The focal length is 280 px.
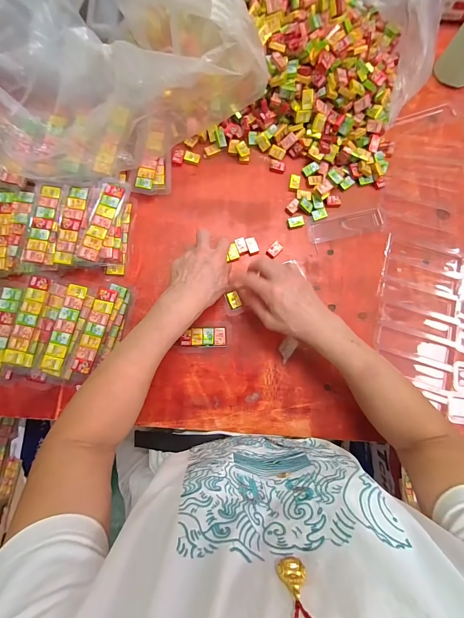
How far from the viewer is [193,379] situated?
16.48 inches

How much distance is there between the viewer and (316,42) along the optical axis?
0.435m

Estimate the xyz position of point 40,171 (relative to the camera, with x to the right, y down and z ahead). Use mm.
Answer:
(-288, -206, 415)

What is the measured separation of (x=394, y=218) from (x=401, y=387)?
0.290 m

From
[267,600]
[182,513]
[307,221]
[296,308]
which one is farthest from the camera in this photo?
[307,221]

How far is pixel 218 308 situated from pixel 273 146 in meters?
0.301

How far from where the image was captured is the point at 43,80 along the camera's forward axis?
0.420 meters

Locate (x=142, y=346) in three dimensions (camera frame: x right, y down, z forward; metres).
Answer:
(-0.103, 0.043, 0.320)

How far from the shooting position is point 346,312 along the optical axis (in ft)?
1.472

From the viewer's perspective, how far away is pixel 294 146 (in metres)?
0.474

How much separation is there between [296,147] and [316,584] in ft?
1.798

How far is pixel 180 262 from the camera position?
37.9 cm

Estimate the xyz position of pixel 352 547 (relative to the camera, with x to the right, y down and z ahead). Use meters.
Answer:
(0.087, 0.172, 0.199)

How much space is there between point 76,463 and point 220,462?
0.448ft

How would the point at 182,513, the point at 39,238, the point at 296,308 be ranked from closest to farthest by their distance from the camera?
the point at 182,513, the point at 296,308, the point at 39,238

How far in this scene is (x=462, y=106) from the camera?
0.514m

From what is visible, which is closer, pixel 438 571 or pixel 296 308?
pixel 438 571

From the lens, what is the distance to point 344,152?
17.88 inches

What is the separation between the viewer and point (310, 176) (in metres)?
0.480

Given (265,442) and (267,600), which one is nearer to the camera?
(267,600)

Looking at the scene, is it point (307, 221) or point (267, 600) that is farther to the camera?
point (307, 221)

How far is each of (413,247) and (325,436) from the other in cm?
34.7

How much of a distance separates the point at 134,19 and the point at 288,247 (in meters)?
0.420
